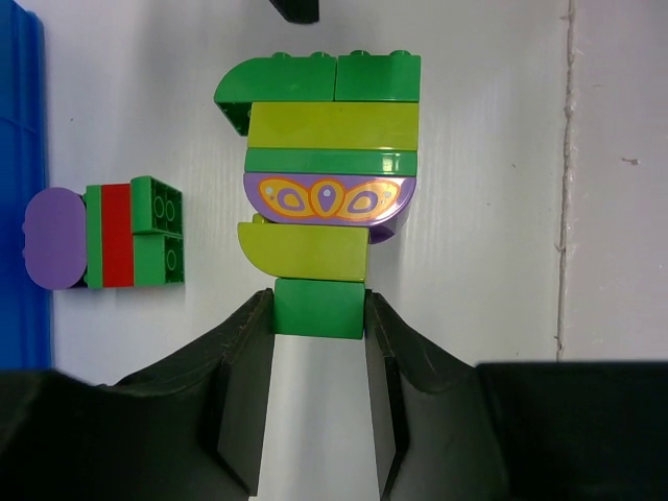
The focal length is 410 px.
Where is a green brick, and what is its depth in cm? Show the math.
Location: (320, 308)
Edges: (317, 336), (320, 281)
Apparent size = √((320 - 317)² + (336 - 281)²) = 55 px
Physical size ≈ 1.9 cm
Distance = focal length · physical size / apparent size = 410 · 1.9 / 55 = 14.2 cm
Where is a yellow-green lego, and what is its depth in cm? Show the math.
Location: (305, 125)
Edges: (251, 124), (418, 126)
Apparent size = √((418 - 251)² + (126 - 124)²) = 167 px
Physical size ≈ 6.1 cm
Distance = focal length · physical size / apparent size = 410 · 6.1 / 167 = 15.0 cm
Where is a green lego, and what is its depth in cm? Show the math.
Location: (367, 77)
Edges: (337, 75), (420, 76)
Apparent size = √((420 - 337)² + (76 - 75)²) = 83 px
Physical size ≈ 3.0 cm
Distance = focal length · physical size / apparent size = 410 · 3.0 / 83 = 14.8 cm
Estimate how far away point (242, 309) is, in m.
0.125
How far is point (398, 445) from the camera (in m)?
0.068
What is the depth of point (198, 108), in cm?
28.1
